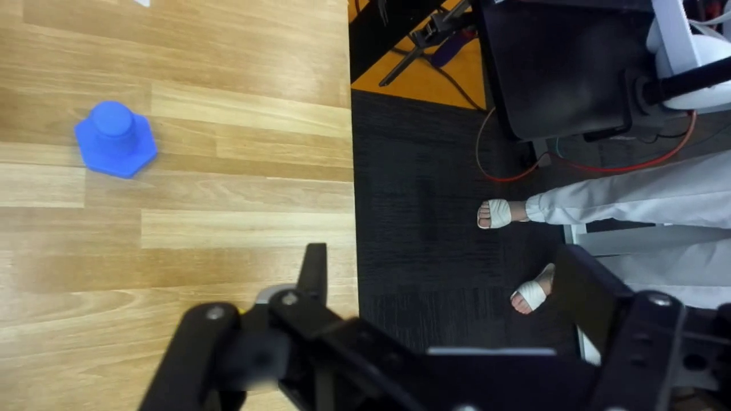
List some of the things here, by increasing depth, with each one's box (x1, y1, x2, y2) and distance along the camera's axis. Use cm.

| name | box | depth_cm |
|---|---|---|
| blue plastic hexagonal knob | [75, 101, 157, 179] | 23.9 |
| white sandal | [477, 199, 512, 229] | 140.6 |
| white sandal | [510, 263, 555, 311] | 143.7 |

